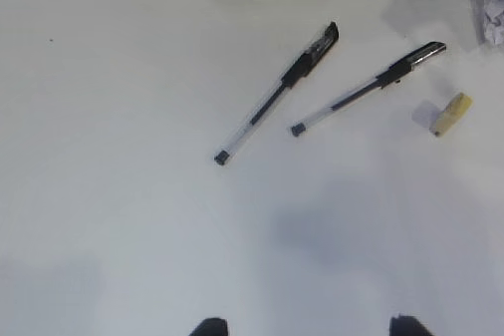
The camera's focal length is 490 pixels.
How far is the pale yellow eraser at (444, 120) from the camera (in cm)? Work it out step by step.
Actual span ≈ 3.8 cm
Edges: (432, 133), (468, 97)
Span in pixels = √((468 - 432)² + (133 - 97)²) = 51 px
Distance from the camera = focal length × actual span / span in pixels = 490 × 3.8 / 51 = 36.5 cm
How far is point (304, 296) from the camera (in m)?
0.35
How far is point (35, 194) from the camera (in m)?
0.34
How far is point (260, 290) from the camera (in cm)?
34.3
